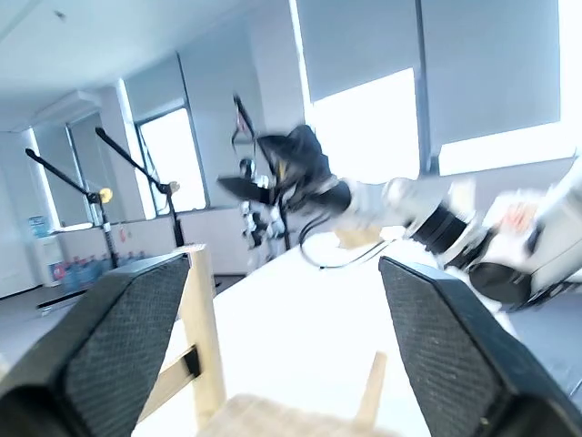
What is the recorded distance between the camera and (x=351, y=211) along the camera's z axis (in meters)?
0.336

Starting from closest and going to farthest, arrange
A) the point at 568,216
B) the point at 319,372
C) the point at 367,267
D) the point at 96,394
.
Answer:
1. the point at 96,394
2. the point at 568,216
3. the point at 319,372
4. the point at 367,267

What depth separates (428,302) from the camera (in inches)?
2.70

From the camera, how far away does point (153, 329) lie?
0.075 m

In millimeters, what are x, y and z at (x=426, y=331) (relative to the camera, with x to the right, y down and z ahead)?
(34, 23, 70)

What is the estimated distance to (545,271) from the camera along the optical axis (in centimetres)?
28.4

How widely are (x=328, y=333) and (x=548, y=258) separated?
1.200ft

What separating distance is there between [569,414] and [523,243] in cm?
32.8

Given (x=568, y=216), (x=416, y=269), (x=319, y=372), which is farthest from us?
(x=319, y=372)

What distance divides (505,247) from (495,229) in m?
0.028

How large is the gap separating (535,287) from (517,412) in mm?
333

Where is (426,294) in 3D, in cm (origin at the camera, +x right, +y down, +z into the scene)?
(3.4, 1.4, 7.0)

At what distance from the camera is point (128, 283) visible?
65 millimetres

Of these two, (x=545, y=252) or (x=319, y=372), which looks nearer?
(x=545, y=252)

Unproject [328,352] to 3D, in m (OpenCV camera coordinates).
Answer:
(0.066, 0.199, 0.483)

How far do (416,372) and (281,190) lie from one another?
27.5cm

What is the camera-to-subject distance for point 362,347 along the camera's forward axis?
19.11 inches

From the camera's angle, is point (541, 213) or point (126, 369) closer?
point (126, 369)

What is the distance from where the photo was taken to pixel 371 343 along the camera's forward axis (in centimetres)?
49.4

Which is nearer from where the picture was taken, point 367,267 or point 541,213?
point 541,213

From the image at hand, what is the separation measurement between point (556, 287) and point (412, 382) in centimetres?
32.7

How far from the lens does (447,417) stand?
6.2 cm

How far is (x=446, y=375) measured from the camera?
0.203 ft
